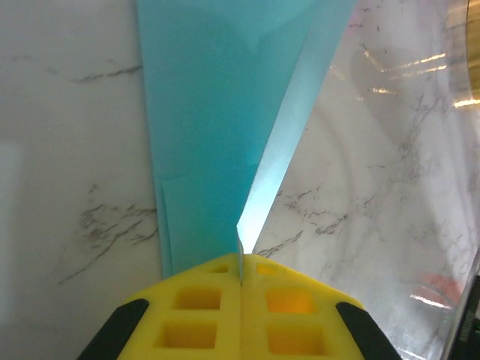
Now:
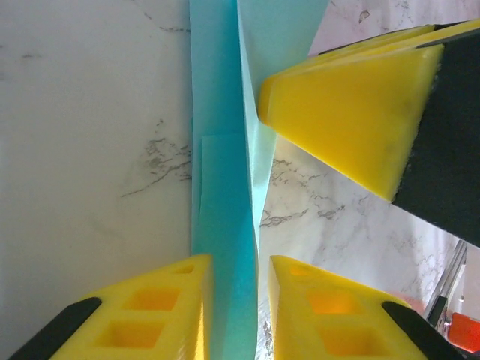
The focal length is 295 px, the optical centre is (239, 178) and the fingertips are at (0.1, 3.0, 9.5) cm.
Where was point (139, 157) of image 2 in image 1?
[74, 233]
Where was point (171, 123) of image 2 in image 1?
[108, 185]
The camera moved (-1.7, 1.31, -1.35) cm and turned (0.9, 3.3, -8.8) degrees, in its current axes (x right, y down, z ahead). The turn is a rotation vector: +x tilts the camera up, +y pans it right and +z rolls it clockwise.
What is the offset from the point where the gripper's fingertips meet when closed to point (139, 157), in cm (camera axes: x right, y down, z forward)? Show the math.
In image 1: (74, 233)
Lens distortion: small
With the camera's turn undone = (74, 233) rotated by (-0.9, -3.3, 8.8) degrees = (43, 212)
Disparity in x = 43 − 139 = -96 px
Pixels from centre = 43 − 239 = -196 px
Depth = (focal length × move right − pixels from centre × move ahead) ÷ disparity = (295 × (-1.7) − (-196) × (-1.35)) ÷ (-96) = (-501.5 − 264.6) ÷ (-96) = -766.1 ÷ (-96) = 8.0 cm
Right of the camera = (x − centre x) × depth ÷ focal length = (139 − 239) × 8.0 ÷ 295 = -2.7 cm
Down from the camera = (y − centre y) × depth ÷ focal length = (157 − 178) × 8.0 ÷ 295 = -0.6 cm
From the fingertips = (right, down, depth) − fingertips = (-2.7, -0.6, 8.0) − (0.1, 3.0, 9.5) = (-2.8, -3.6, -1.5) cm
If I closed now, would that point be between the fingertips? no
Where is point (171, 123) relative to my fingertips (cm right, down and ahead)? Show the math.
In image 1: (108, 185)
Lens distortion: small
With the camera's turn undone = (108, 185) rotated by (-0.9, -3.3, 8.8) degrees = (87, 168)
Disparity in x = 87 − 171 = -84 px
Pixels from centre = 87 − 239 = -152 px
Depth = (focal length × move right − pixels from centre × move ahead) ÷ disparity = (295 × (-1.7) − (-152) × (-1.35)) ÷ (-84) = (-501.5 − 205.2) ÷ (-84) = -706.7 ÷ (-84) = 8.4 cm
Right of the camera = (x − centre x) × depth ÷ focal length = (171 − 239) × 8.4 ÷ 295 = -1.9 cm
Down from the camera = (y − centre y) × depth ÷ focal length = (123 − 178) × 8.4 ÷ 295 = -1.6 cm
From the fingertips = (right, down, depth) − fingertips = (-1.9, -1.6, 8.4) − (0.1, 3.0, 9.5) = (-2.0, -4.6, -1.1) cm
If I closed now, would that point be between the fingertips? no
